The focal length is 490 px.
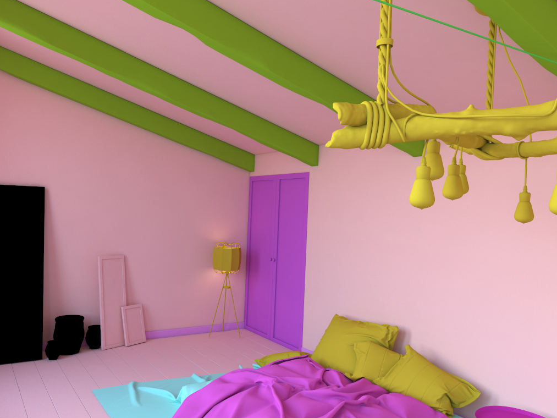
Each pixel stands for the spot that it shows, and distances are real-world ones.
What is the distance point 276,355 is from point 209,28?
3.81 m

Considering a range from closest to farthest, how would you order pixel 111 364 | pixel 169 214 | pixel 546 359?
pixel 546 359, pixel 111 364, pixel 169 214

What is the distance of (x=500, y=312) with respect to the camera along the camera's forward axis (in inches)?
172

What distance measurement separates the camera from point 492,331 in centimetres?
443

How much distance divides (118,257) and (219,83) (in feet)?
10.2

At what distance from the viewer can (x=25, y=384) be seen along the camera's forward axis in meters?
5.31

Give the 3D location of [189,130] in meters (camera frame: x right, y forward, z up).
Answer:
(-1.36, 7.52, 1.21)

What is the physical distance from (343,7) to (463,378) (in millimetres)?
3535

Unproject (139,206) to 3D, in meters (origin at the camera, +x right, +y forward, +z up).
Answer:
(-2.06, 7.25, 0.04)

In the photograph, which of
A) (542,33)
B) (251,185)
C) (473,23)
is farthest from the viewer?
(251,185)

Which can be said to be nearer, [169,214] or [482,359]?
[482,359]

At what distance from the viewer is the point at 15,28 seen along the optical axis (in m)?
4.71

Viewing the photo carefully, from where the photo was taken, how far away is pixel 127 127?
7.13 meters

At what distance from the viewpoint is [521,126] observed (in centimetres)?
179

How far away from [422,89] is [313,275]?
3.18 metres

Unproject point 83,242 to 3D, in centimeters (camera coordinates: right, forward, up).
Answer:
(-273, 682, -47)

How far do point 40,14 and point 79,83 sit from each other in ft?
6.18

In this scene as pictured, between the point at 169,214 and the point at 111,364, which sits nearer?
the point at 111,364

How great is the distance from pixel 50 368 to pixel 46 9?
4045 mm

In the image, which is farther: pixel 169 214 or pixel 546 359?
pixel 169 214

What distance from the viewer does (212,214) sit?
790cm

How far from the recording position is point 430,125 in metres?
1.92

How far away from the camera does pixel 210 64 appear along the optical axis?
497 cm
